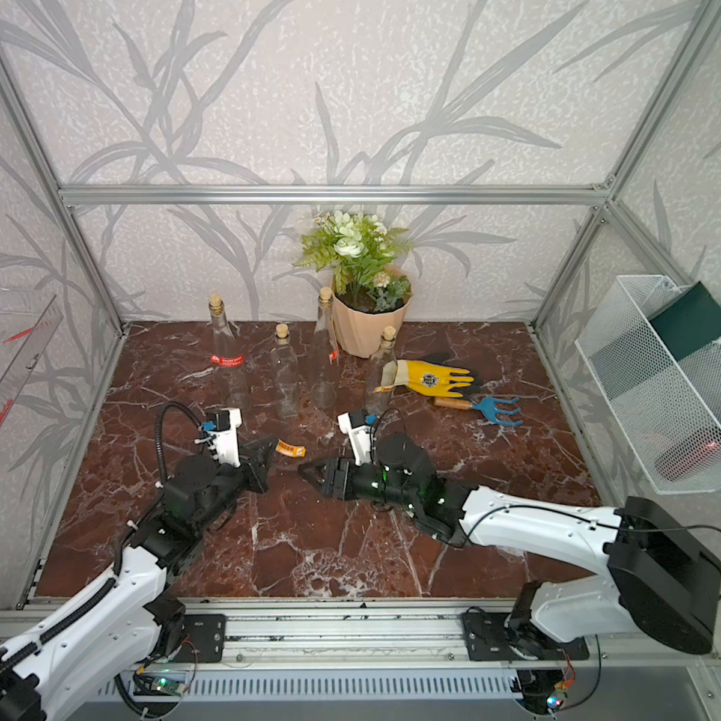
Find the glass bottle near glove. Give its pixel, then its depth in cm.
(383, 366), 107.5 cm
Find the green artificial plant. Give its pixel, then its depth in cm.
(358, 251), 95.8 cm
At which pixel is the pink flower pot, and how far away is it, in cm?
(358, 333), 106.5 cm
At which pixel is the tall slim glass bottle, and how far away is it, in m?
(325, 365), 1.011 m
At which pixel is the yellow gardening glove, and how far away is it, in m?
(420, 377), 1.094 m
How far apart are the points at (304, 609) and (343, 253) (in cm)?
70.1
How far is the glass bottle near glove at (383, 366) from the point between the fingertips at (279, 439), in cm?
39.5
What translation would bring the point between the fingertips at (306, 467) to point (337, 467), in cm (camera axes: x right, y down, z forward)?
5.1, -1.8, -7.3
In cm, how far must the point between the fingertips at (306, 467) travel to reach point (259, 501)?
19.8
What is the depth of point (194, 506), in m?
0.608
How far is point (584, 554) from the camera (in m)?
0.469
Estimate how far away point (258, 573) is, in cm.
82.2
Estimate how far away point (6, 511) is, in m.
0.830
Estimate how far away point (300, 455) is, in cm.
79.9
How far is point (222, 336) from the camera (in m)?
0.876
